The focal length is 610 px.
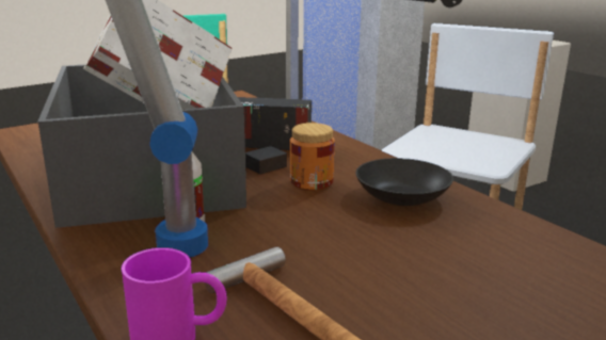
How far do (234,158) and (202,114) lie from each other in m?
0.088

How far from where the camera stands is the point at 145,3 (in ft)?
3.327

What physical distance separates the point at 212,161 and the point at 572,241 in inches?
21.05

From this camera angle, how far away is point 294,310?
2.265 ft

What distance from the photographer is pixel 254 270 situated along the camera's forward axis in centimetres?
75.9

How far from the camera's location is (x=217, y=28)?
8.821 ft

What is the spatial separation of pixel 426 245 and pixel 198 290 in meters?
0.330

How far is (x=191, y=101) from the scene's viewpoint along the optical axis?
1.012m

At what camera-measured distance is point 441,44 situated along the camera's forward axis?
7.691ft

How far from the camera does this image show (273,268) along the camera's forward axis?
0.798m

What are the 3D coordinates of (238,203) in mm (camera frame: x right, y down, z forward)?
(-104, 53, 981)

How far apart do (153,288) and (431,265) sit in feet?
1.282

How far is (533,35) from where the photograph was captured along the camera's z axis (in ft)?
7.111

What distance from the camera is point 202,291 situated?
2.483ft

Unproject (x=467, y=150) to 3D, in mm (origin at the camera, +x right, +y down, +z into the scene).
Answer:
(573, -66, 2196)

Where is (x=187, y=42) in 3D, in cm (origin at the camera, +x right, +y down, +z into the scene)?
(-19.9, -22.0, 104.3)

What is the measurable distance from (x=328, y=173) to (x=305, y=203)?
74mm
